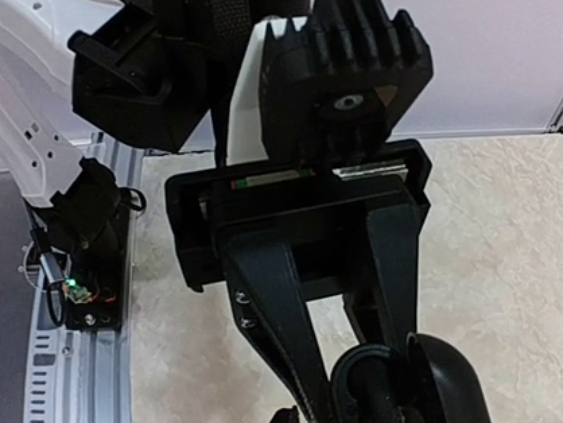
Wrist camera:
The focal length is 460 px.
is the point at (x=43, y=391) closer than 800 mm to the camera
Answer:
Yes
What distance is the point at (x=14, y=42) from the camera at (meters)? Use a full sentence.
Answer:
The point at (x=14, y=42) has a depth from the camera of 0.244 m.
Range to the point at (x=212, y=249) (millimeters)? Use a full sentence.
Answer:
From the viewpoint of this photo, the point at (x=212, y=249) is 169 mm away.
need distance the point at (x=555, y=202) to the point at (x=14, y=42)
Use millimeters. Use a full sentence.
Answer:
The vector from the point at (x=555, y=202) to the point at (x=14, y=42) has a length of 688 mm.
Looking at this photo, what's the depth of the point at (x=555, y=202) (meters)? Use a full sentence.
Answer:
The point at (x=555, y=202) appears at a camera distance of 0.602 m.
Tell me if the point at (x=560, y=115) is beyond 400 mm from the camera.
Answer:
Yes
